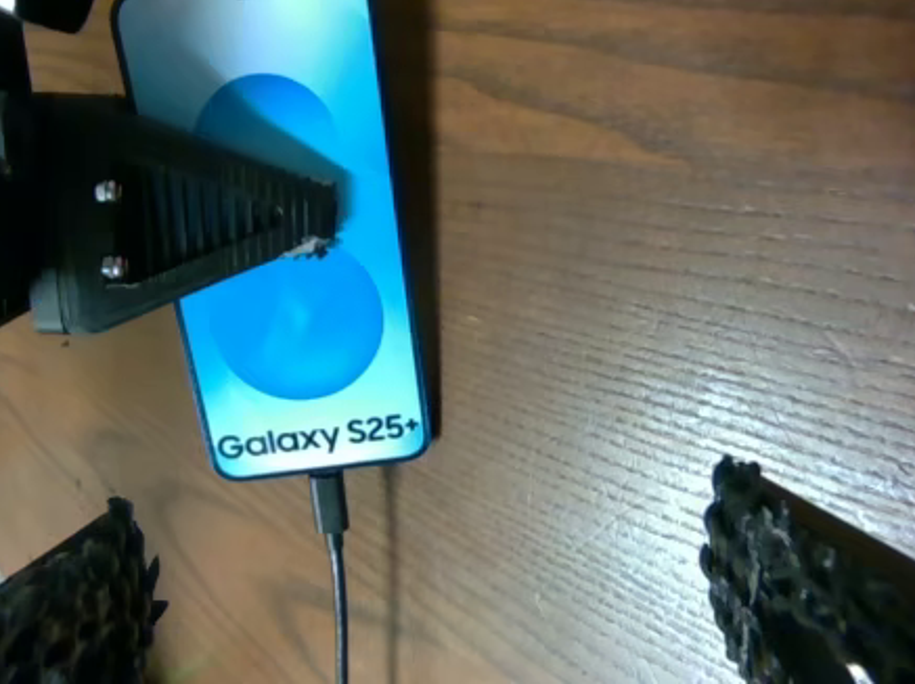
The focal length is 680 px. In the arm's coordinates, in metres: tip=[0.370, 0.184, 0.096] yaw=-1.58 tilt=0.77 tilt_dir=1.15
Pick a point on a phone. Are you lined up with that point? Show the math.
Phone: at (246, 49)
Spot straight below the gripper: (683, 398)
Error right in the picture ≈ -0.112 m
Error up in the picture ≈ 0.092 m
Picture right, in the arm's axes = (cos(yaw), sin(yaw)) = (cos(-1.58), sin(-1.58)) = (-0.009, -1.000)
Picture up, in the arm's axes = (-sin(yaw), cos(yaw)) = (1.000, -0.009)
Move = error right * picture right + error up * picture up = -0.112 * (-0.009, -1.000) + 0.092 * (1.000, -0.009) = (0.093, 0.111) m
Target = tip + move = (0.370, 0.184) + (0.093, 0.111) = (0.463, 0.295) m
Length of the move = sqrt(0.093^2 + 0.111^2) = 0.145 m
Lined up (within 0.02 m)? 0.145 >= 0.02, so no
